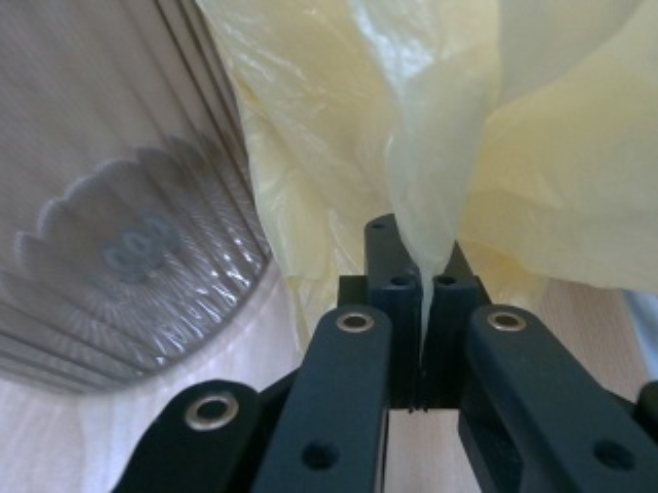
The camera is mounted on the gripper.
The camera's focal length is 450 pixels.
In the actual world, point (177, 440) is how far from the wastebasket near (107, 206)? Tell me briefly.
Between point (177, 440) and the wastebasket near (107, 206), the distance is 11.9cm.
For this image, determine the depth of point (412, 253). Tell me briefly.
The range from the camera to point (412, 253) is 9.0cm.
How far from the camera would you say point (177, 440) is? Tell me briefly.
In camera coordinates, point (177, 440) has a depth of 5.4cm.
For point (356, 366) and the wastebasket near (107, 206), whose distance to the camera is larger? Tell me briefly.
Of point (356, 366) and the wastebasket near (107, 206), the camera is farther from the wastebasket near (107, 206).
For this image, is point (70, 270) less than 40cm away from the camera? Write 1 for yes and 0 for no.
1
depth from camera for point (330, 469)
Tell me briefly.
Seen from the camera, point (330, 469) lies at a depth of 4.7cm.
